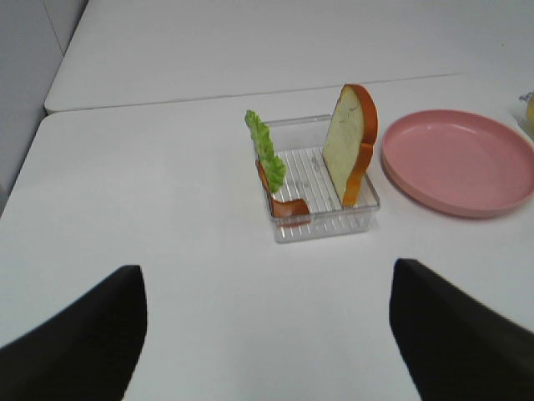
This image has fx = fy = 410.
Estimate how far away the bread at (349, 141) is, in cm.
54.2
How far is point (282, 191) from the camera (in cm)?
57.0
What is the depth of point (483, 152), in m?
0.62
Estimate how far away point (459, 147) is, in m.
0.62
